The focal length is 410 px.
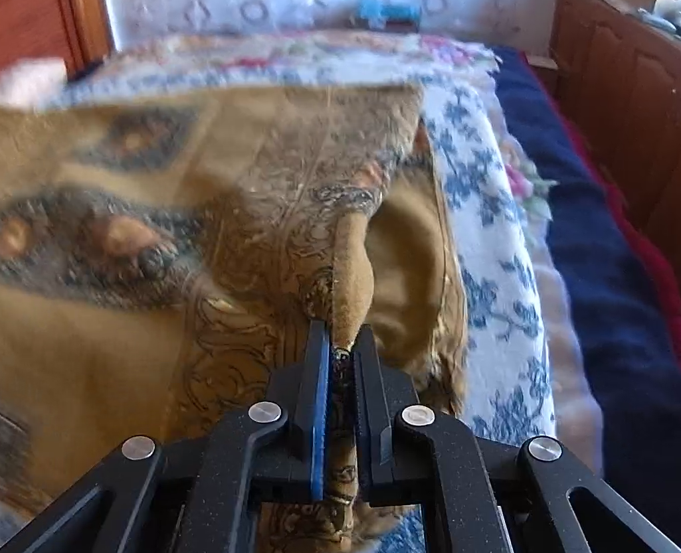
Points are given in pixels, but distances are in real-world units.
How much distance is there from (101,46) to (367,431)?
2.500 metres

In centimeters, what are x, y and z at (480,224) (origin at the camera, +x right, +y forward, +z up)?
(8.3, 23.1, 2.9)

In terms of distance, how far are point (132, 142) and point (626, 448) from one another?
577mm

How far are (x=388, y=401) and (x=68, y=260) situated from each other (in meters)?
0.196

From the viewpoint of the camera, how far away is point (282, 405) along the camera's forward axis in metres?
0.084

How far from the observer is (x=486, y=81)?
97.3cm

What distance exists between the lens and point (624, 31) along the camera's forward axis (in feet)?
3.419

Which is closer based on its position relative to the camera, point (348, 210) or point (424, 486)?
point (424, 486)

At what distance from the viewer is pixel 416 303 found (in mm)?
185

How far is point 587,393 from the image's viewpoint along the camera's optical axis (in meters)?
0.409

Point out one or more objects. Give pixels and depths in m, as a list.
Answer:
- bed (491, 213): 0.236 m
- brown patterned cloth (99, 253): 0.192 m

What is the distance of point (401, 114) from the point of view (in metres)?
0.262

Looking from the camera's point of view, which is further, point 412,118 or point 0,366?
point 412,118

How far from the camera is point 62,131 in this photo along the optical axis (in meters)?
0.291

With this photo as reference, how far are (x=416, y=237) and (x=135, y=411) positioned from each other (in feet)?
0.519

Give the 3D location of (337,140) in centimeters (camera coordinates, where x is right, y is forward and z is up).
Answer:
(-0.2, 24.4, 8.4)

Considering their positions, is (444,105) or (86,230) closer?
(86,230)

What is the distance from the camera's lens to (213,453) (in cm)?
6.8
